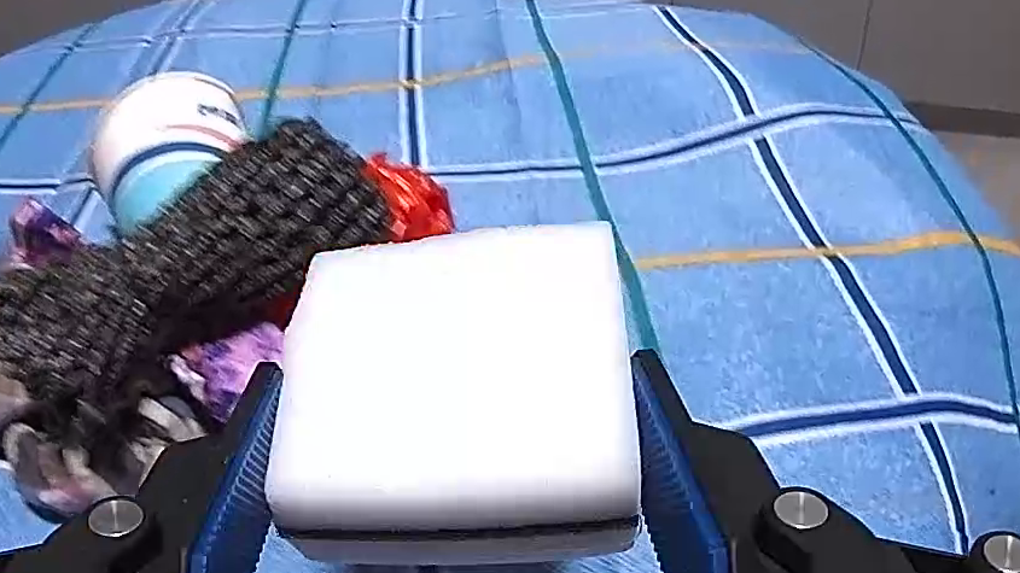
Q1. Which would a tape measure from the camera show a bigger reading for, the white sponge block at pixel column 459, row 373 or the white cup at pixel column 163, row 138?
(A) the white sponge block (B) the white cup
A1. B

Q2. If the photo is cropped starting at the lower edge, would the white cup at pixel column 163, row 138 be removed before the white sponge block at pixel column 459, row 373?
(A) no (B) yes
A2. A

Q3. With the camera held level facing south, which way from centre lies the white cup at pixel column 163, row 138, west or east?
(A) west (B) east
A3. B

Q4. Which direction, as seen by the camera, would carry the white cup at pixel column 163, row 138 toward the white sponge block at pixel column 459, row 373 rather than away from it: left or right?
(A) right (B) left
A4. A

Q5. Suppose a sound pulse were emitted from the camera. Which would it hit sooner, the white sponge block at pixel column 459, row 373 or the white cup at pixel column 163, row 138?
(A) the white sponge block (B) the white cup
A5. A

